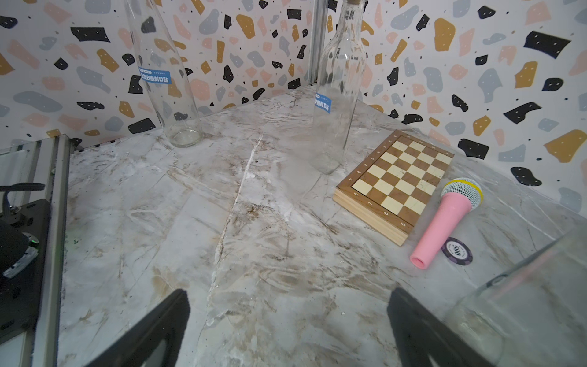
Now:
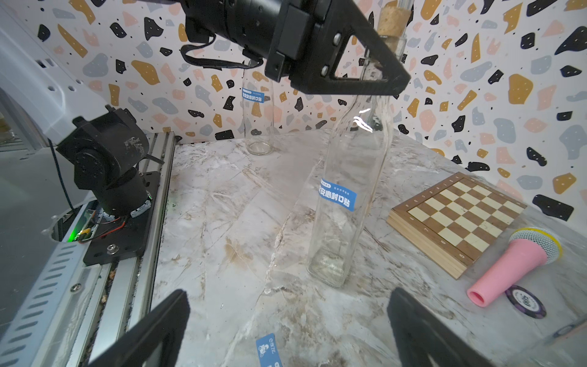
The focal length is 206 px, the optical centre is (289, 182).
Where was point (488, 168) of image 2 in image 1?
[421, 119]
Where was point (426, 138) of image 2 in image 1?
[366, 94]
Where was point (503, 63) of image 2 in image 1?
[428, 7]
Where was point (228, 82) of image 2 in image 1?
[125, 57]
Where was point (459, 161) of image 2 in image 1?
[396, 115]
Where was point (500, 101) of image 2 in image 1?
[427, 49]
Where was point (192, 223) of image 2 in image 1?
[105, 260]
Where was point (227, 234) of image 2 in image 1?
[153, 262]
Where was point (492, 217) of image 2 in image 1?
[426, 174]
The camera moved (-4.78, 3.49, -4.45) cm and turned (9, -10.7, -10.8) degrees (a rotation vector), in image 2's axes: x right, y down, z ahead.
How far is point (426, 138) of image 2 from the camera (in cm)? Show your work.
Same point in image 1: (366, 94)
Lens distortion: small, but non-square pixels can throw off triangulation
Estimated depth ≈ 65.2 cm
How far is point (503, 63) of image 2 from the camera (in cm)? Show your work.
Same point in image 1: (428, 7)
Lens distortion: small, but non-square pixels can throw off triangulation
Estimated depth ≈ 46.9 cm
